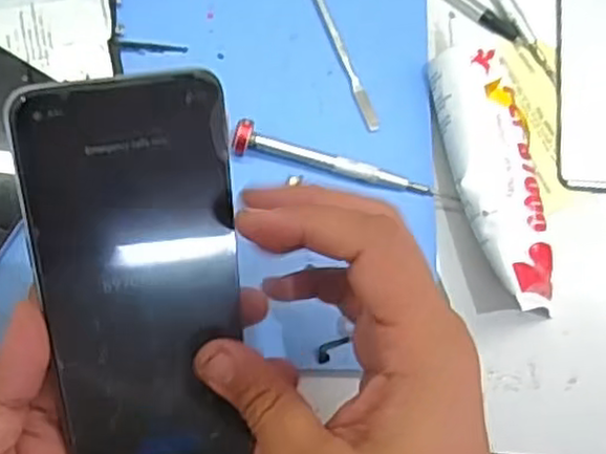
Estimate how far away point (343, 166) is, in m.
0.364
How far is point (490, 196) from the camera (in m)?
0.346
